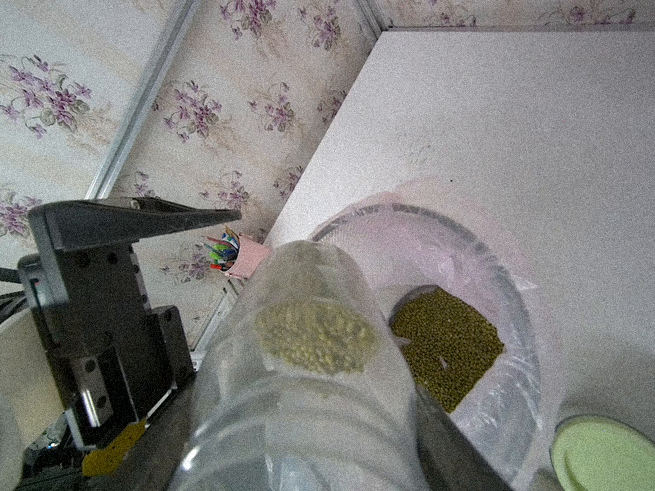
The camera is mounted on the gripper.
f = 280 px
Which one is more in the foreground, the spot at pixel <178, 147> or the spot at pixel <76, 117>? The spot at pixel <76, 117>
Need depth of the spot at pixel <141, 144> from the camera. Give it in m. 0.524 m
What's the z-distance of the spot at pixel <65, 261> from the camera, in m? 0.125 m
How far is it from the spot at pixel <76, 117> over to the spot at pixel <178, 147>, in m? 0.170 m
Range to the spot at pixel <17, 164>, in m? 0.416 m
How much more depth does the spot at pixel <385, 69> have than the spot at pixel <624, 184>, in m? 0.289 m
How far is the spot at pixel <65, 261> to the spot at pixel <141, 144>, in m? 0.508 m
